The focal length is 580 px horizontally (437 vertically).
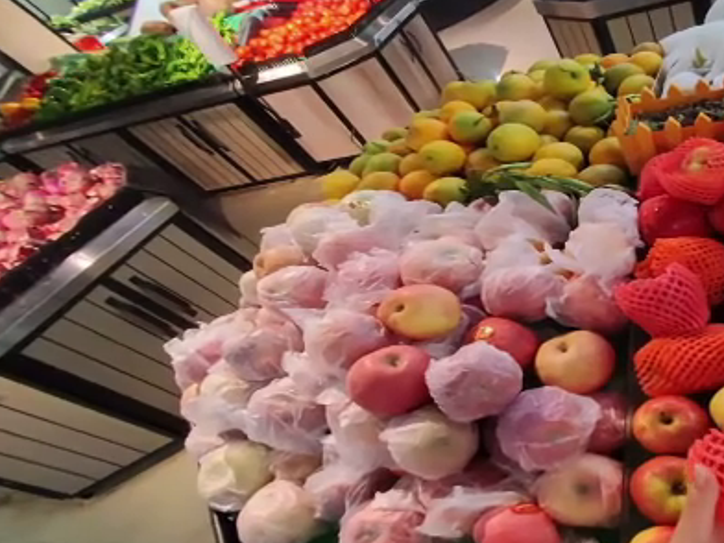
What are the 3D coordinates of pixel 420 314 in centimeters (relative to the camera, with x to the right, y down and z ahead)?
(6.4, 5.9, 62.9)

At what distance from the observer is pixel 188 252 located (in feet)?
8.393

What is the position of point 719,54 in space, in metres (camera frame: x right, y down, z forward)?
(0.531, -0.450, 0.779)

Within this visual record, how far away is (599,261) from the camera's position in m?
0.578

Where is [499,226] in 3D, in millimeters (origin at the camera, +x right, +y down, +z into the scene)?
(177, -79, 749)

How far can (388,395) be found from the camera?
0.575m

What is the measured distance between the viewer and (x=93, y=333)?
2.306 metres

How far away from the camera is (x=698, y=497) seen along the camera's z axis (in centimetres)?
26.0

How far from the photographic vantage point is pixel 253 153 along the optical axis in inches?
159.83

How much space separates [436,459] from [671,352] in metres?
0.255

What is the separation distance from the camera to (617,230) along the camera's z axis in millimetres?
589

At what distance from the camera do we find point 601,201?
614 millimetres

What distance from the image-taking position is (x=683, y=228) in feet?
1.871
